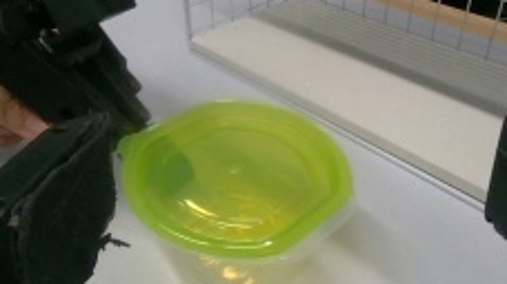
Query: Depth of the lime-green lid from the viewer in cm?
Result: 23.7 centimetres
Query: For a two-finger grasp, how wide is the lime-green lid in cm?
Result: 10.4 centimetres
